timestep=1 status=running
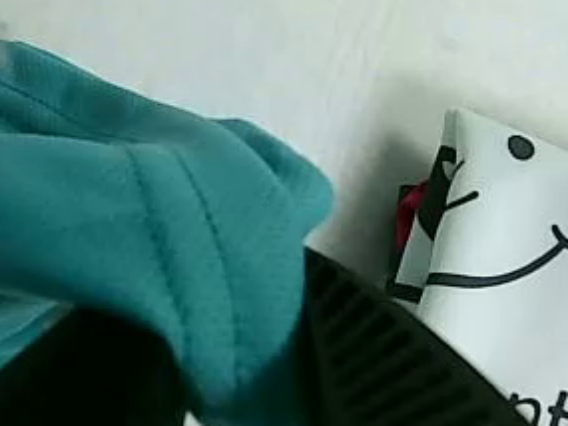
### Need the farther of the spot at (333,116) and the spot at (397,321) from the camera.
the spot at (333,116)

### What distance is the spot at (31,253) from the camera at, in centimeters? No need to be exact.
approx. 12cm

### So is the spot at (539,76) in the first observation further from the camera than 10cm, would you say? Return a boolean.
true

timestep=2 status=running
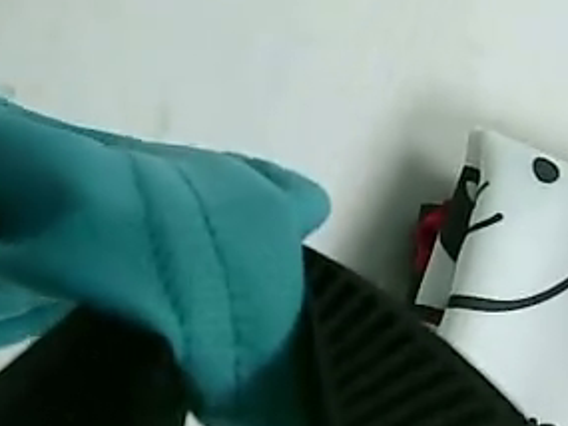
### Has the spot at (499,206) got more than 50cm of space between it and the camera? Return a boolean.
false

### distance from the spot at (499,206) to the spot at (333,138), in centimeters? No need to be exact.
approx. 6cm

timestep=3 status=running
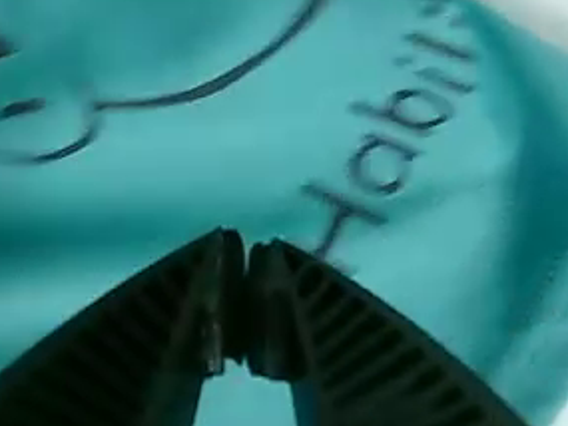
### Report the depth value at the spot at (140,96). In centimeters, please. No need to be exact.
approx. 18cm

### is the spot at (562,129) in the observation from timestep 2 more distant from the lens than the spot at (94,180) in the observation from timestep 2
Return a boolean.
true

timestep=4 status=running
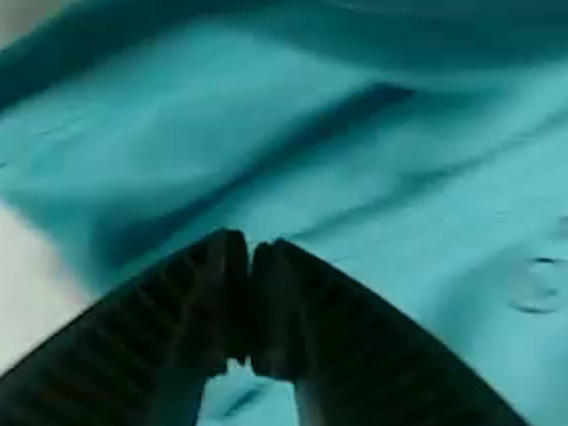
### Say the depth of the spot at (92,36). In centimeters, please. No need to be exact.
approx. 16cm

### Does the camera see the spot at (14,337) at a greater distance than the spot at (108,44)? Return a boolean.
true

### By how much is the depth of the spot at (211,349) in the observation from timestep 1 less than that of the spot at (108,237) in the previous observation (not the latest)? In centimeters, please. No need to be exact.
7cm

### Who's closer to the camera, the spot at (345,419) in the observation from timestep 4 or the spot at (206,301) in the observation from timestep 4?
the spot at (345,419) in the observation from timestep 4

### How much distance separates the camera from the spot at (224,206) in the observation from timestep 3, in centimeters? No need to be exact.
approx. 19cm

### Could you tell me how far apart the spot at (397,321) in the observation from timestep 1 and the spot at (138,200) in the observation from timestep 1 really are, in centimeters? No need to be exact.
approx. 4cm

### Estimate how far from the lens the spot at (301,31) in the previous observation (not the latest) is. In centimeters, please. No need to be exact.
approx. 18cm

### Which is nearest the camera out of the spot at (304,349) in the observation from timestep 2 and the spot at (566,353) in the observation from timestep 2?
the spot at (304,349) in the observation from timestep 2

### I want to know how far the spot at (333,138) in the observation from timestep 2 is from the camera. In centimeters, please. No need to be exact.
approx. 30cm

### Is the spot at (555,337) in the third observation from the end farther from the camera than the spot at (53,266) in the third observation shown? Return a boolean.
true

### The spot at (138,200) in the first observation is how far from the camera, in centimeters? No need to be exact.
approx. 12cm

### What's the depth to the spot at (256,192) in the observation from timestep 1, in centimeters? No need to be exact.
approx. 13cm

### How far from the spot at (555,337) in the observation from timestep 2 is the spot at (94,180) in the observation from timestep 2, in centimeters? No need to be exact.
approx. 19cm

